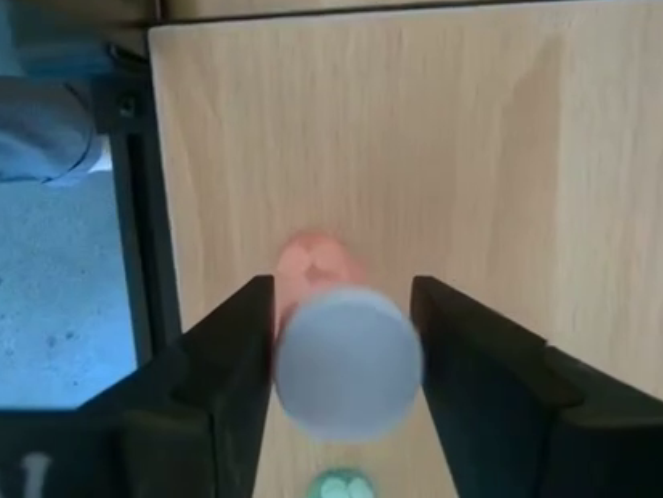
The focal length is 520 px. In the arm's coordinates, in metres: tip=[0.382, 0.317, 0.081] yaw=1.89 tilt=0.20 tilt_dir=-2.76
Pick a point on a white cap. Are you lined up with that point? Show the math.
White cap: pixel (350, 354)
Spot straight below the gripper: (349, 297)
Gap right in the image ≈ -0.001 m
Gap up in the image ≈ -0.002 m
Image right, in the arm's axes = (cos(yaw), sin(yaw)) = (cos(1.89), sin(1.89)) = (-0.314, 0.949)
Image up, in the arm's axes = (-sin(yaw), cos(yaw)) = (-0.949, -0.314)
Move = gap right × image right + gap up × image up = -0.001 × (-0.314, 0.949) + (-0.002) × (-0.949, -0.314) = (0.002, 0.000) m
Target = tip + move = (0.382, 0.317) + (0.002, 0.000) = (0.384, 0.317) m
Length of the move = √(0.002² + 0.000²) = 0.002 m
Lined up (within 0.02 m)? 0.002 < 0.02, so yes
